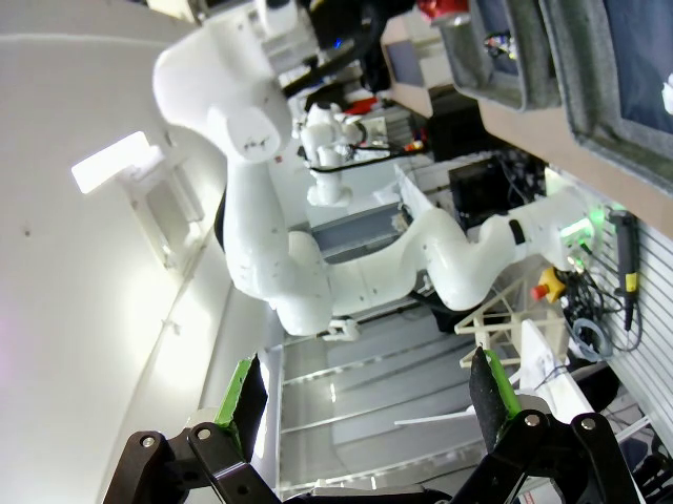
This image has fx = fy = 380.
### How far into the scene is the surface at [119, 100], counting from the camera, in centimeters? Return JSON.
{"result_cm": 246.3}

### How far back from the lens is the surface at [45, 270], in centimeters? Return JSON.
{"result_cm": 144.6}

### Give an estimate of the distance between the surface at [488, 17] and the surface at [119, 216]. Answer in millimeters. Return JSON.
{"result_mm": 2276}

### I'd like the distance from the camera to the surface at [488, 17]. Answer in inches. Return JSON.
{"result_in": 22.9}

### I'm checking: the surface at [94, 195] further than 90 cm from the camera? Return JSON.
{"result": true}

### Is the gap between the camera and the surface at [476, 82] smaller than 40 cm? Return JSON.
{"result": false}

